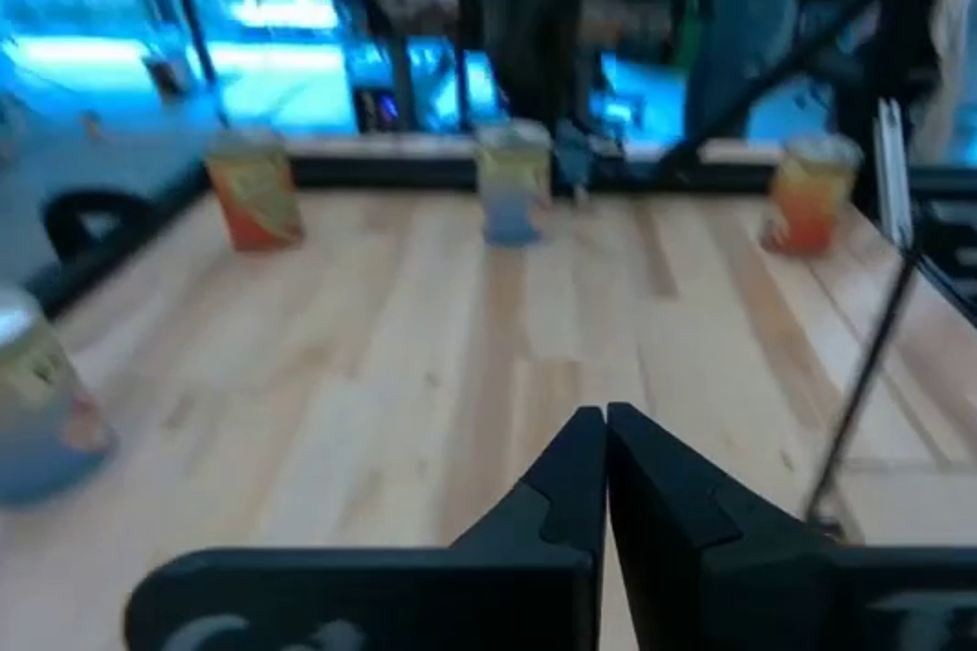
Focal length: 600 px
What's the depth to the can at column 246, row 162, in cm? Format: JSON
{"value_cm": 49.7}

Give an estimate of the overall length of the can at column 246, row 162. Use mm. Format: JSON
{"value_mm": 102}

